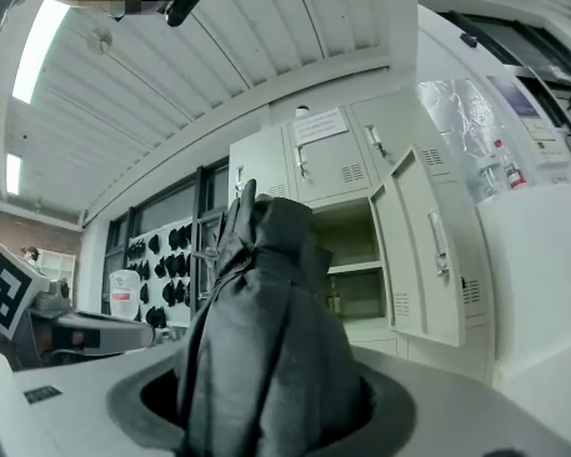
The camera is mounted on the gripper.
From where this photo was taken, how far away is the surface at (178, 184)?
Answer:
231.2 cm.
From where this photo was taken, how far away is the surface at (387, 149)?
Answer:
64.0 cm.
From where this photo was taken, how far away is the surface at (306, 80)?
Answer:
145.8 cm.
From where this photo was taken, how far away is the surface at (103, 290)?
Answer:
237.0 cm.
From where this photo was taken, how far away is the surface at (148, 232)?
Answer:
230.4 cm.
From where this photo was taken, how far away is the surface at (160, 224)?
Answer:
230.6 cm.
